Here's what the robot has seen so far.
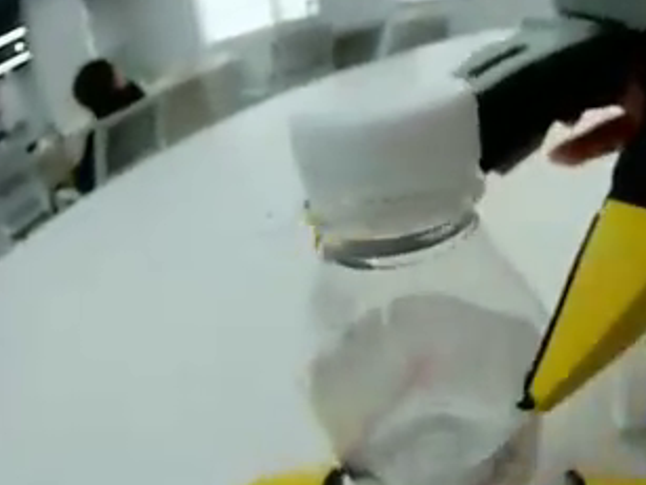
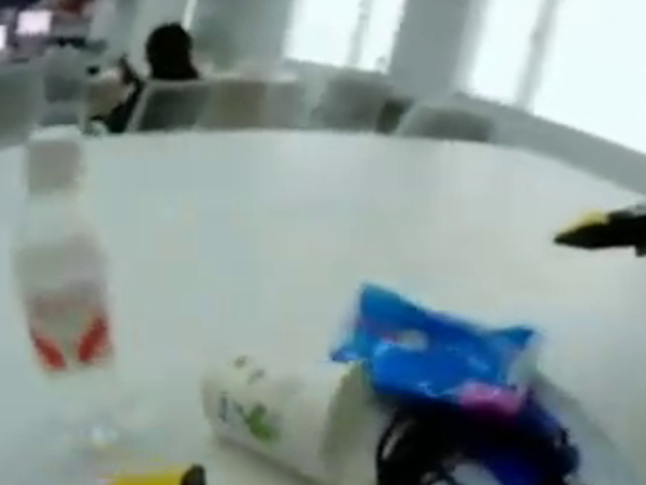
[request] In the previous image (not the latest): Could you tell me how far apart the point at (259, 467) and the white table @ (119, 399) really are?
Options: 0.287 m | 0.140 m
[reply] 0.140 m
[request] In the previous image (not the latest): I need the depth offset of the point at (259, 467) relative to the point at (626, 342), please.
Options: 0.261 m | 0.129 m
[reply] 0.129 m
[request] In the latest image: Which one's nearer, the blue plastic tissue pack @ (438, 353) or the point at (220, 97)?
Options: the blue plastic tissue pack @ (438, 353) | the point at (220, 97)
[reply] the blue plastic tissue pack @ (438, 353)
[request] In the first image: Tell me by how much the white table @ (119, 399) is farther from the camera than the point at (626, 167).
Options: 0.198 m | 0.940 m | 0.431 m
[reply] 0.198 m
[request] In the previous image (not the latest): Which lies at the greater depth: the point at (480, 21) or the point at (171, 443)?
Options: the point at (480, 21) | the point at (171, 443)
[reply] the point at (480, 21)
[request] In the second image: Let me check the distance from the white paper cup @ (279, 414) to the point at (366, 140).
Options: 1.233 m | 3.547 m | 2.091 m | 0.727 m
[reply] 1.233 m
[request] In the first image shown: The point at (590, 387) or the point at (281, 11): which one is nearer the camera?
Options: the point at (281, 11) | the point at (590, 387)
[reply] the point at (590, 387)
